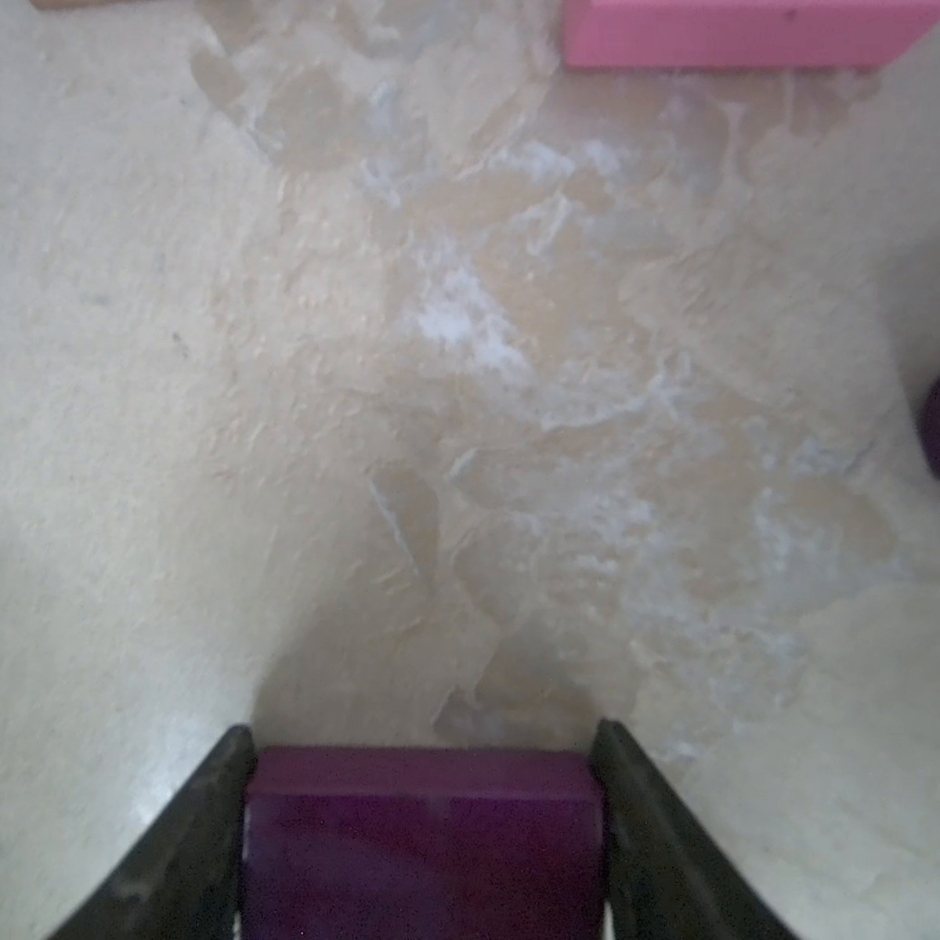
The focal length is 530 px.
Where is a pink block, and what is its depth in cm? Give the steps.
Location: (620, 34)
Endpoints: (564, 34), (923, 34)
Size in the image = 923 - 564 = 359 px
Actual size ≈ 6.2 cm
Depth = focal length × actual size / size in the image = 530 × 6.2 / 359 = 9.2 cm
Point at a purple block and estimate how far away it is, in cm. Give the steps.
Location: (391, 844)
Endpoints: (244, 843), (603, 843)
Size in the image = 603 - 244 = 359 px
Actual size ≈ 5.7 cm
Depth = focal length × actual size / size in the image = 530 × 5.7 / 359 = 8.4 cm
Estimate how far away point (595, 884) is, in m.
0.084
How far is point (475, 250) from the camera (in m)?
0.100
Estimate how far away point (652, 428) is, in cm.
10.0
